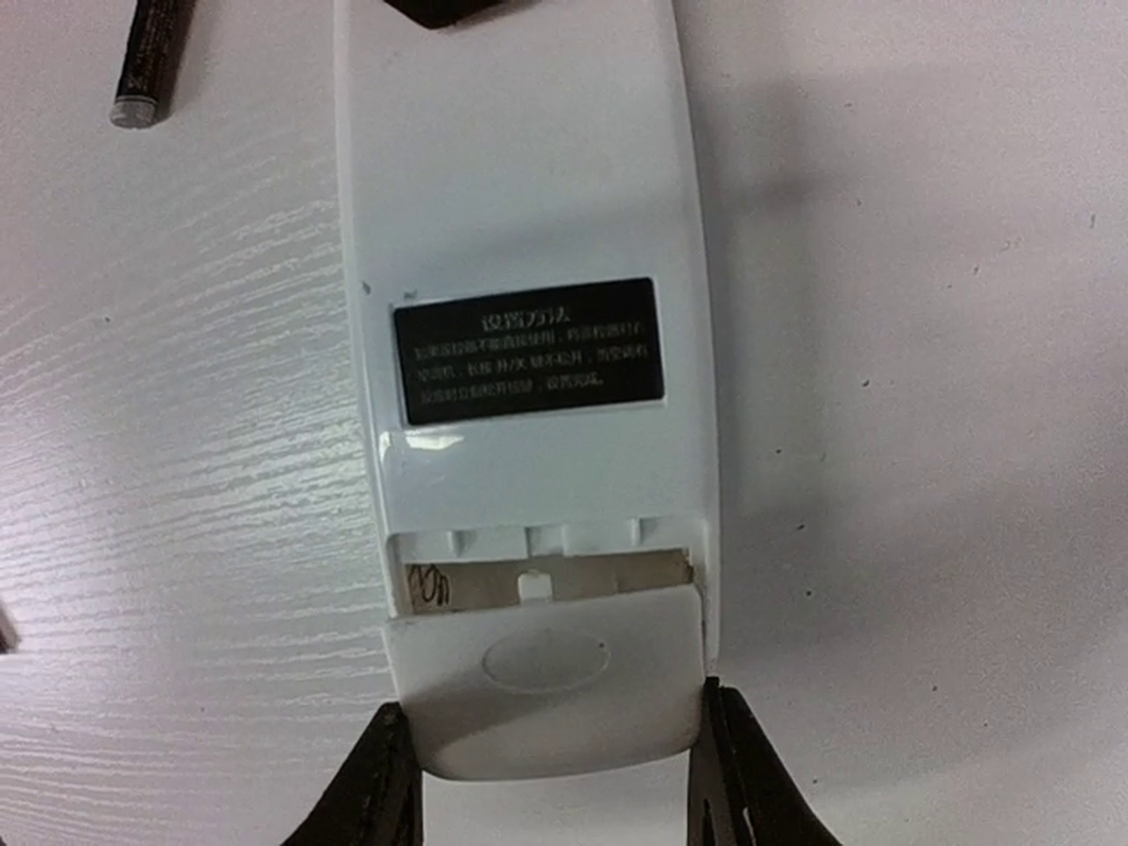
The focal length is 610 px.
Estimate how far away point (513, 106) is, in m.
0.079
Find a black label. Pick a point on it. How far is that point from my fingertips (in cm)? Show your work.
Where the fingertips would meet: at (547, 733), depth ≈ 9.3 cm
Black label: at (577, 344), depth ≈ 8.3 cm
Ahead = object depth - fingertip depth = 8.3 - 9.3 = -1.0 cm
Right of the fingertips ≈ 0.4 cm
Down from the fingertips ≈ -6.3 cm
Total distance = sqrt(ahead^2 + right^2 + down^2) = sqrt((-1.0)^2 + 0.4^2 + (-6.3)^2) = 6.4 cm
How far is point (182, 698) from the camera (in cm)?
11.8
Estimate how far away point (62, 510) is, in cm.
11.3
